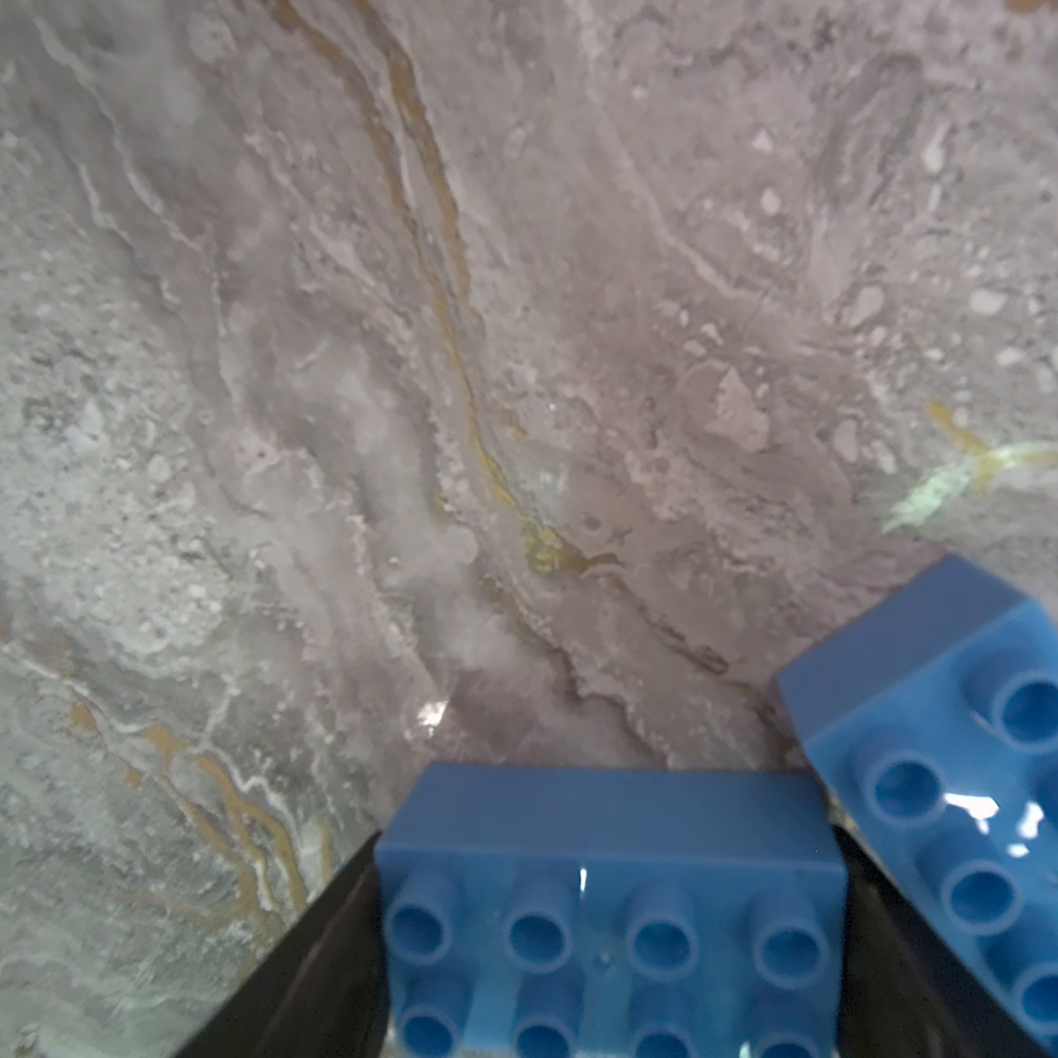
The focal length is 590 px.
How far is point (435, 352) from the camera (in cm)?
8.7
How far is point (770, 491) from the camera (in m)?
0.086
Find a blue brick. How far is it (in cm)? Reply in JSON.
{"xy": [608, 880], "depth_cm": 8.0}
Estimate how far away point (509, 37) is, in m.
0.078
